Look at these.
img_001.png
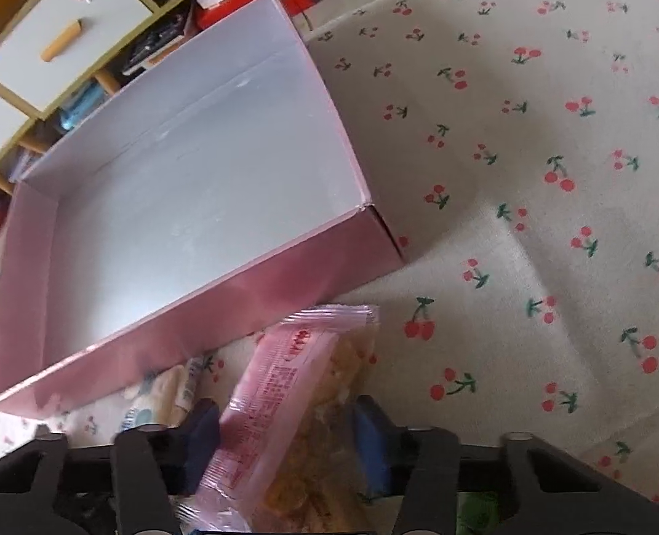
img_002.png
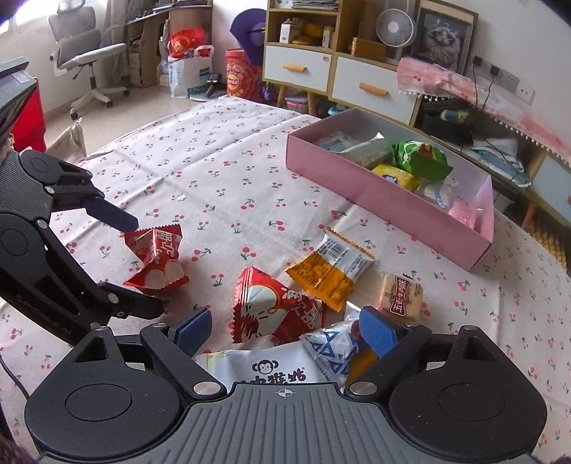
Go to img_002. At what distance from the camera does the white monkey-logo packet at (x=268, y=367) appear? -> 13.9 cm.
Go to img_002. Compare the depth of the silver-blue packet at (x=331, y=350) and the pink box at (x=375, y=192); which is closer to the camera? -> The silver-blue packet.
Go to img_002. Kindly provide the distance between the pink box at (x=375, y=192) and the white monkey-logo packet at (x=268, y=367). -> 19.9 cm.
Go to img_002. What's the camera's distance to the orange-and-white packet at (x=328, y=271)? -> 20.1 cm.
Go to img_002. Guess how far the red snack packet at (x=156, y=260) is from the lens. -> 16.5 cm.
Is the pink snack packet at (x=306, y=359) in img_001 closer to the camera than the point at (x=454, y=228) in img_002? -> Yep.
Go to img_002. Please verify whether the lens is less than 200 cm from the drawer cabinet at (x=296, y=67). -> Yep.
